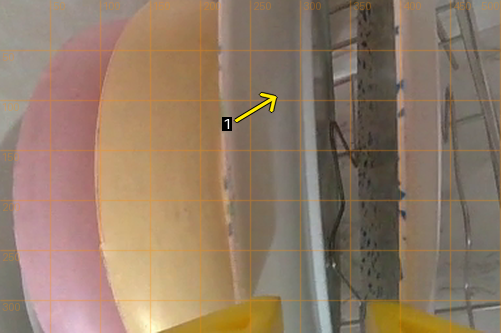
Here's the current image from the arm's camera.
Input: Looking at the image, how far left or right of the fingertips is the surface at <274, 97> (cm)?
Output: Left 1 cm.
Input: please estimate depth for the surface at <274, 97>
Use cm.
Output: Around 11 cm.
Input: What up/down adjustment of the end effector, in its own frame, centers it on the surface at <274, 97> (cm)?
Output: Up 3 cm.
